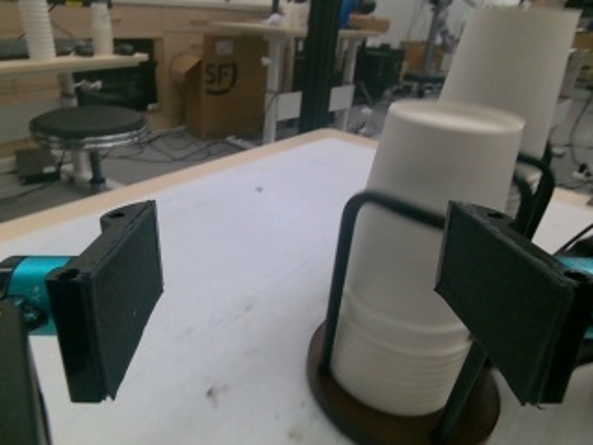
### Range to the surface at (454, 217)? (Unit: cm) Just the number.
11

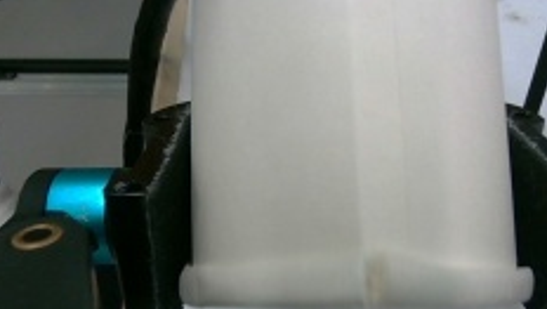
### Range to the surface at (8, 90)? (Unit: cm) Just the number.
129

